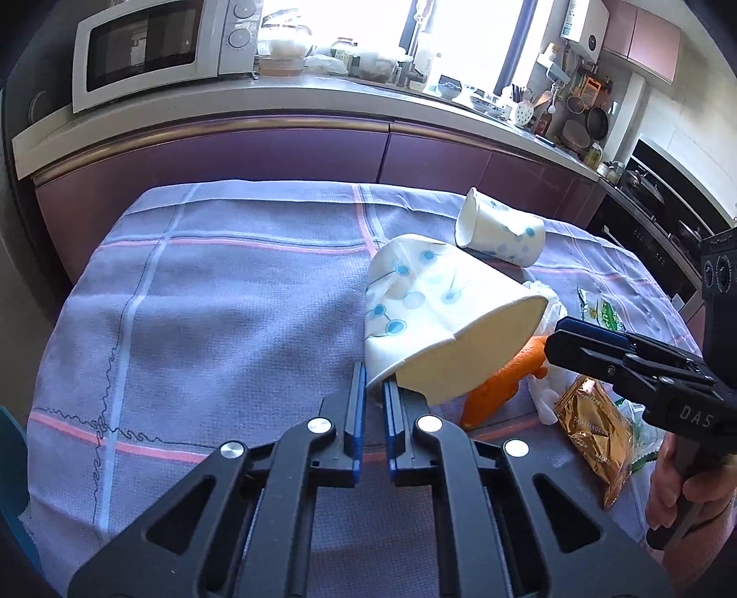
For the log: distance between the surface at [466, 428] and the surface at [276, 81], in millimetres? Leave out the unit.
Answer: 641
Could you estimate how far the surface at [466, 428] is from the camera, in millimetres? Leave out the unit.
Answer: 136
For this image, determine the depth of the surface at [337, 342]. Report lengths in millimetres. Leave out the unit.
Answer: 156
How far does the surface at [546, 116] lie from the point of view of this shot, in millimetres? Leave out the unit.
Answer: 1236
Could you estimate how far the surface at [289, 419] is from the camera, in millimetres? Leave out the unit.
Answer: 120
